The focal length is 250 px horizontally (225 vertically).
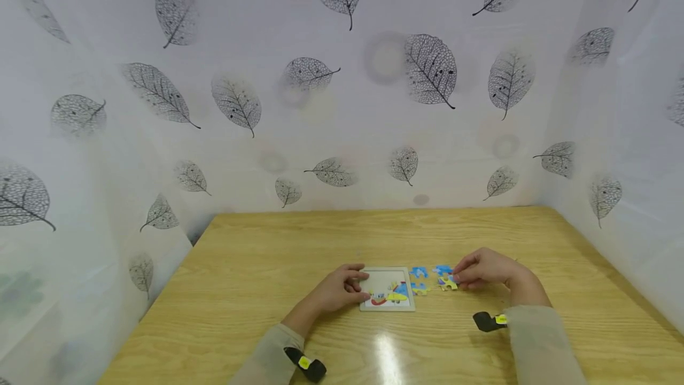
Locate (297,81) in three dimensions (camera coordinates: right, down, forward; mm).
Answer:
(-94, -259, 532)

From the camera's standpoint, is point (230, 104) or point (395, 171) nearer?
point (230, 104)

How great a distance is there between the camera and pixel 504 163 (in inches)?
25.06

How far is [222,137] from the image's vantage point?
2.044 ft

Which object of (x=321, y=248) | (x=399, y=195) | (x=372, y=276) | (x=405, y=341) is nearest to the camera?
(x=405, y=341)

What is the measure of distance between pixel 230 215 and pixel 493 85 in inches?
30.49

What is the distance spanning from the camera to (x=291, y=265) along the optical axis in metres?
0.60

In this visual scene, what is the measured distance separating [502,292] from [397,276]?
20.8 cm

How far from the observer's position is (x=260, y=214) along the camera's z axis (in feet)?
2.53

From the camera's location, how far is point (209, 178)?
2.321 feet

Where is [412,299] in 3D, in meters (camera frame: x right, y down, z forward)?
(0.141, 0.240, 0.511)

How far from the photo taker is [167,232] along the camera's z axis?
60.2 cm

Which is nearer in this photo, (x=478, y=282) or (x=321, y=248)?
(x=478, y=282)

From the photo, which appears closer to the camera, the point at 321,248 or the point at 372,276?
the point at 372,276

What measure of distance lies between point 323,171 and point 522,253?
0.52m

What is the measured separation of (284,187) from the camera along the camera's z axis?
718 mm

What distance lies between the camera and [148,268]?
551mm

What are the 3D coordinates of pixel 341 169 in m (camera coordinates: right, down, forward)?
(-0.004, -0.067, 0.671)

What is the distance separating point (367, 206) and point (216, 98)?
0.48 meters

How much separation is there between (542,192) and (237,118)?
810mm

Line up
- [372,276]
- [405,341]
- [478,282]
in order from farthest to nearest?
1. [372,276]
2. [478,282]
3. [405,341]

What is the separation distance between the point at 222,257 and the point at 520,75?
81.4 centimetres

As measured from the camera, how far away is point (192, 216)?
0.73 meters
